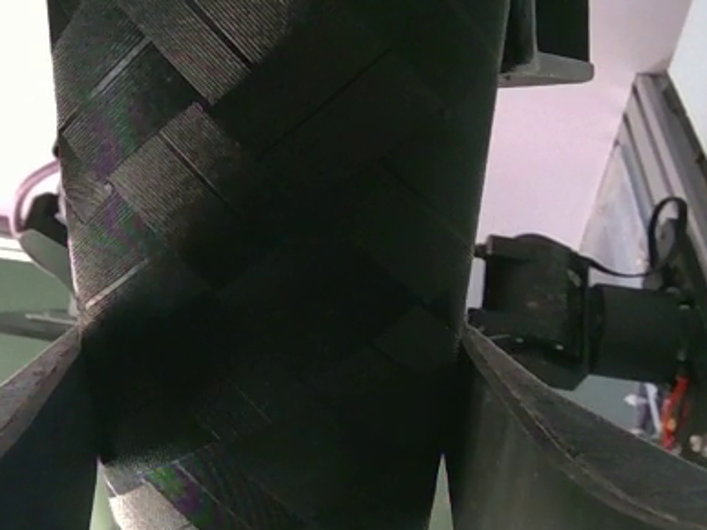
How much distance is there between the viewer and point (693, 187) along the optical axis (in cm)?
58.2

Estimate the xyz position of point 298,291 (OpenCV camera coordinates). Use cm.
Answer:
(-0.8, 0.4, 10.9)

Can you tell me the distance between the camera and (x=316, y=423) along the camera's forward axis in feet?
0.384

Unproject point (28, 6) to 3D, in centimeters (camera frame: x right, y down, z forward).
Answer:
(-32.5, -25.8, 75.1)

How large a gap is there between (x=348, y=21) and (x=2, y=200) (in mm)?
920

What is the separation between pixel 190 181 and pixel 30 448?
3.9cm

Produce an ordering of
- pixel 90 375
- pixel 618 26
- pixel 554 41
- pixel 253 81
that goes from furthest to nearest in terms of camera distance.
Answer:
pixel 618 26, pixel 554 41, pixel 90 375, pixel 253 81

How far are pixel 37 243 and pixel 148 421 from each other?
367mm

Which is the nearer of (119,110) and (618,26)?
(119,110)

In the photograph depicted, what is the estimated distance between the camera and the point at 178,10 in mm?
96

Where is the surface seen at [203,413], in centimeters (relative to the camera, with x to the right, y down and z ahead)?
(-2.3, 2.2, 11.8)

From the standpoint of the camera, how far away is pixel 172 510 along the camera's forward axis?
0.125 metres

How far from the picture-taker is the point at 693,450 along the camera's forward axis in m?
0.501

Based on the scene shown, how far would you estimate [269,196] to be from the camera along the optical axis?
103 millimetres

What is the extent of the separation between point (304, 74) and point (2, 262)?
968mm

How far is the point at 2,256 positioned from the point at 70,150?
0.924 meters

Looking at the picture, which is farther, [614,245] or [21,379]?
[614,245]

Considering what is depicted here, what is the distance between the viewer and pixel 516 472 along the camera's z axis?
99mm

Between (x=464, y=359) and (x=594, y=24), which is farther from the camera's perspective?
(x=594, y=24)

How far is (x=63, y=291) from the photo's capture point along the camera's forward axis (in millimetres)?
977

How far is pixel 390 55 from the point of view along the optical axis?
97mm

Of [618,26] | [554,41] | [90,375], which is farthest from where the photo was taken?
[618,26]

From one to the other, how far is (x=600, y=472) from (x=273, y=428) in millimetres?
51
